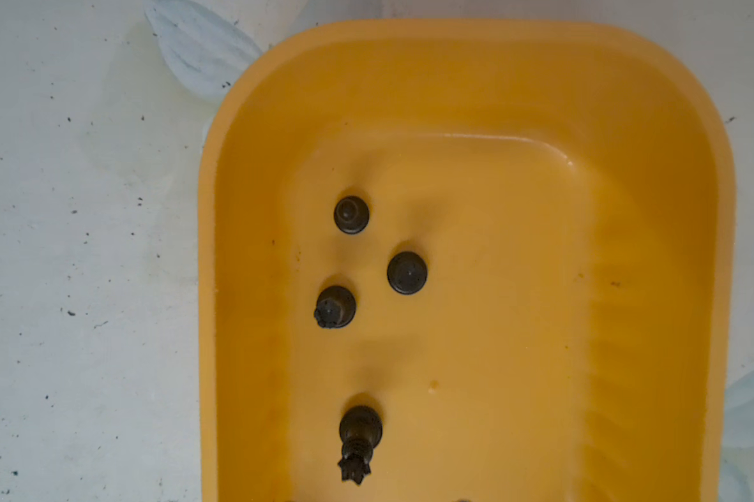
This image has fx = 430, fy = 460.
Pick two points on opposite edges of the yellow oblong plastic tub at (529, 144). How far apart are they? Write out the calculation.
Real size: about 16.3 cm
Edges: (200, 331), (726, 331)
Size in the image = 726 - 200 = 526 px
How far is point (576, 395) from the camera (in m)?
0.20
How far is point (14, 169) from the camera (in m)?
0.20
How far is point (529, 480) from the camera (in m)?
0.20
